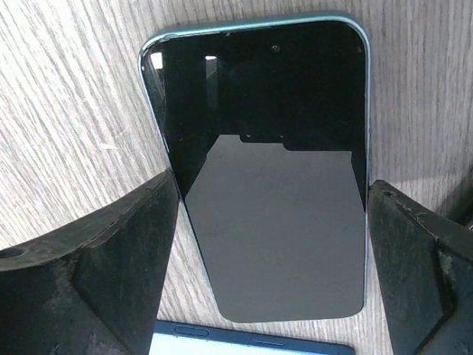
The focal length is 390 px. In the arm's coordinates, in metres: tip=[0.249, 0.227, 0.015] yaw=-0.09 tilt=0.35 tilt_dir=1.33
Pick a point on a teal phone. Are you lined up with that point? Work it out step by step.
Teal phone: at (255, 84)
Spot straight below the gripper: (272, 183)
Error right in the image ≈ -0.005 m
Error up in the image ≈ 0.044 m
Image right, in the arm's axes = (cos(yaw), sin(yaw)) = (cos(-0.09), sin(-0.09)) = (0.996, -0.090)
Image up, in the arm's axes = (-sin(yaw), cos(yaw)) = (0.090, 0.996)
Move = error right × image right + error up × image up = -0.005 × (0.996, -0.090) + 0.044 × (0.090, 0.996) = (-0.001, 0.044) m
Goal = tip + move = (0.249, 0.227) + (-0.001, 0.044) = (0.248, 0.271) m
Distance to move = √((-0.001)² + 0.044²) = 0.044 m
Lined up (within 0.02 m)? 0.044 ≥ 0.02, so no
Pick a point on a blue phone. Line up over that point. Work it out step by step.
Blue phone: at (178, 337)
Spot straight below the gripper: (272, 183)
Error right in the image ≈ -0.049 m
Error up in the image ≈ -0.099 m
Image right, in the arm's axes = (cos(yaw), sin(yaw)) = (cos(-0.09), sin(-0.09)) = (0.996, -0.090)
Image up, in the arm's axes = (-sin(yaw), cos(yaw)) = (0.090, 0.996)
Move = error right × image right + error up × image up = -0.049 × (0.996, -0.090) + (-0.099) × (0.090, 0.996) = (-0.058, -0.094) m
Goal = tip + move = (0.249, 0.227) + (-0.058, -0.094) = (0.191, 0.133) m
Distance to move = √((-0.058)² + (-0.094)²) = 0.110 m
Lined up already (within 0.02 m)? 0.110 ≥ 0.02, so no
